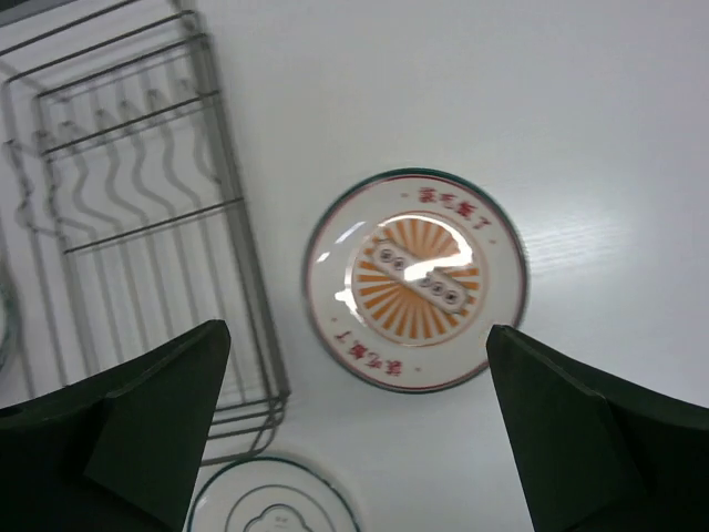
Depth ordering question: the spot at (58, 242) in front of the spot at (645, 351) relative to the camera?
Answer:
no
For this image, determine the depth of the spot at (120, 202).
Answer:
45.2cm
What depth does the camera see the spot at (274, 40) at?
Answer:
42.8cm
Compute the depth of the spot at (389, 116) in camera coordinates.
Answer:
40.7cm
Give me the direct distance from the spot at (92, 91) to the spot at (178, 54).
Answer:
10.5cm
